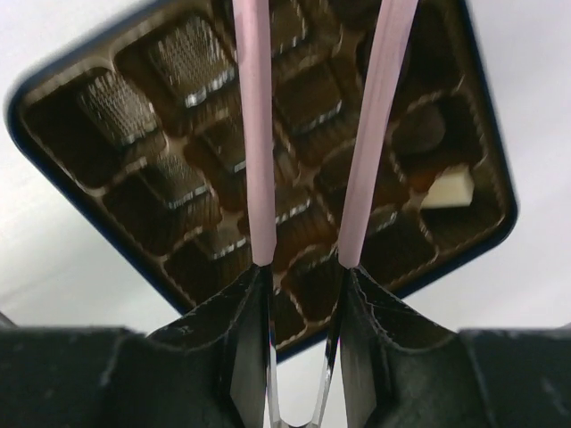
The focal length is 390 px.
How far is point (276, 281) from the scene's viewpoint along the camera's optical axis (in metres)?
0.208

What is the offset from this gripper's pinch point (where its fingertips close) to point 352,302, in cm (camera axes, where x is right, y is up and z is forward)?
(0.9, -0.5, -5.5)

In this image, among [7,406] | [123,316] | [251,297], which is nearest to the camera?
[7,406]

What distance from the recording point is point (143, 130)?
200 millimetres

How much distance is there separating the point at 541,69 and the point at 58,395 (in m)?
0.281

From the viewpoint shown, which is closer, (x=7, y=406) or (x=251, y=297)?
(x=7, y=406)

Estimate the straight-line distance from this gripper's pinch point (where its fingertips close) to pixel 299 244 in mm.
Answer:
63

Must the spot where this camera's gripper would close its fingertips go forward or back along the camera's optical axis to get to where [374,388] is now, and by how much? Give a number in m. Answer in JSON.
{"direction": "back", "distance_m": 0.091}

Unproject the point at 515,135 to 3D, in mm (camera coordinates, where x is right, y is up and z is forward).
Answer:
(152, 52, 244)

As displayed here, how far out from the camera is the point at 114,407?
34mm

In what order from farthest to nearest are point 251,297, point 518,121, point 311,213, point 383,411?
point 518,121 → point 311,213 → point 251,297 → point 383,411

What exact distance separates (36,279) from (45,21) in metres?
0.148

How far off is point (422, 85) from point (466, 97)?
0.021 meters

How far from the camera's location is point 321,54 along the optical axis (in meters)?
0.163

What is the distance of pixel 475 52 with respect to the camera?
0.535 ft

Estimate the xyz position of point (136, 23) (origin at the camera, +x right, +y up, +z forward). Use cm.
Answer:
(-5.3, 6.8, 14.0)

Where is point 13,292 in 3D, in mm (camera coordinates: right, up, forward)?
(-167, -49, 246)

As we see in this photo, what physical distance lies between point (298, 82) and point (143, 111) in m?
0.080

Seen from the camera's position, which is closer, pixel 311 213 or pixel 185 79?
pixel 185 79

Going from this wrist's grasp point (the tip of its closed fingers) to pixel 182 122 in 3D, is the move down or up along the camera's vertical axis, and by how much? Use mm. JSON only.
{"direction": "up", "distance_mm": 58}

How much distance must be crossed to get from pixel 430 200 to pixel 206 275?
0.137m

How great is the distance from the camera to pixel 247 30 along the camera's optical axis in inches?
3.76

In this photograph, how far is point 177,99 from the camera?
19.7cm

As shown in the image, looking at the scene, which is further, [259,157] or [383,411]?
[259,157]

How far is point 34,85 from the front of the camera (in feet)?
0.475

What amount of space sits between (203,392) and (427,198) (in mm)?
193

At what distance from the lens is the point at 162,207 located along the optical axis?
215 mm
